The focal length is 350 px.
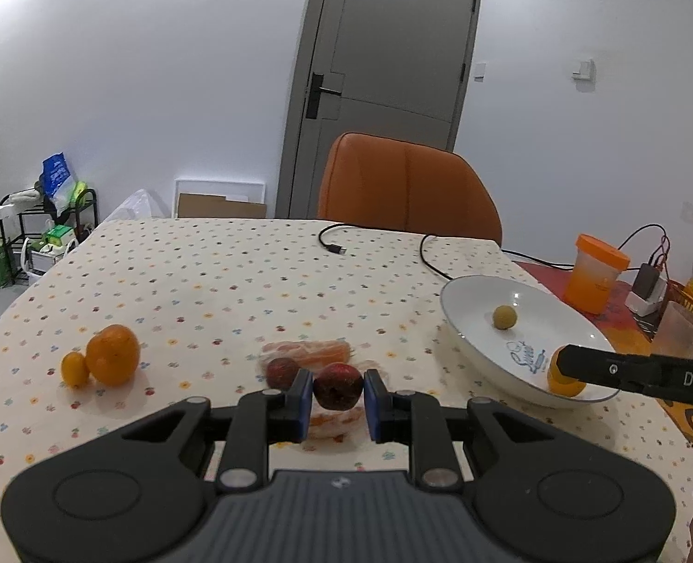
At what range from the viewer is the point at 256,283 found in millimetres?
351

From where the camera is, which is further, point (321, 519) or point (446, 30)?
point (446, 30)

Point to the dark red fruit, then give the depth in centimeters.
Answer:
(338, 385), 13.7 centimeters

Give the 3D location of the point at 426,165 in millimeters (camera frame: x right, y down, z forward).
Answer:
(183, -265, 746)

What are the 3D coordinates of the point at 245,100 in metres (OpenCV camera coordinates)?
(-0.476, -0.863, 1.429)

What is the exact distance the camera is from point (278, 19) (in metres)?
1.266

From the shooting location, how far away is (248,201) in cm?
161.8

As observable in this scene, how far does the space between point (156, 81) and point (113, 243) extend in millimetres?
1409

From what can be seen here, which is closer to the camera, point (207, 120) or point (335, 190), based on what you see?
point (335, 190)

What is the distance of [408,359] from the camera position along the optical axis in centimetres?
27.9

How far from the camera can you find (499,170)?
1.355 meters

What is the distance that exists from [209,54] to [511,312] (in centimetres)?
166.6

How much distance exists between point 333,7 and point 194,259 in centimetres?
157.9

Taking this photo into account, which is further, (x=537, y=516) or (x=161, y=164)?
(x=161, y=164)

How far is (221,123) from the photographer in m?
1.455

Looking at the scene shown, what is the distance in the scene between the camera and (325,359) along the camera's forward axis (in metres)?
0.242

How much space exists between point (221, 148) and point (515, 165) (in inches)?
52.69

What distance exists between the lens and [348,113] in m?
1.550
